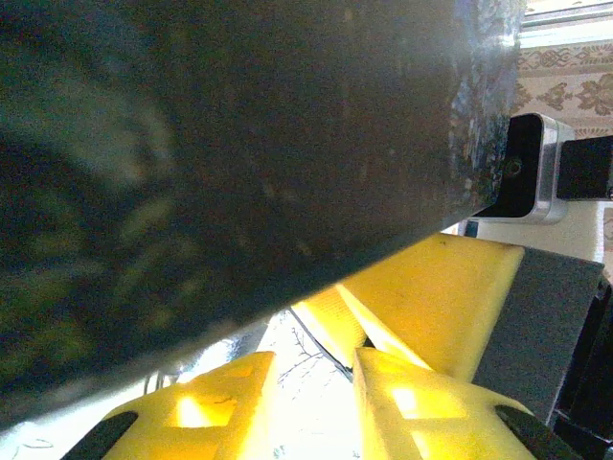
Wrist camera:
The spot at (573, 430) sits 0.102 m from the camera.
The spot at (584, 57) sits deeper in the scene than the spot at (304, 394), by 0.415 m.
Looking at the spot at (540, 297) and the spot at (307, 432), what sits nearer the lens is the spot at (540, 297).
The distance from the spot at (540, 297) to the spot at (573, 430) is 0.049 m.
